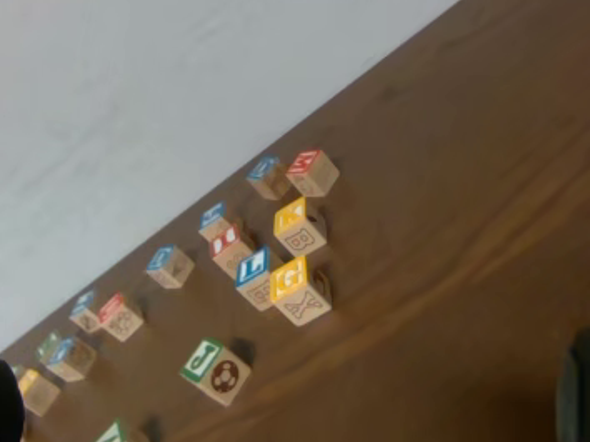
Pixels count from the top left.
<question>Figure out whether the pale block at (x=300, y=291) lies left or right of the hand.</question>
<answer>Right</answer>
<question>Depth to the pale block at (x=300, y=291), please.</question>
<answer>Roughly 35.4cm</answer>
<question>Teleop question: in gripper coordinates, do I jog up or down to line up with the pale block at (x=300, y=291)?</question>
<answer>Down</answer>
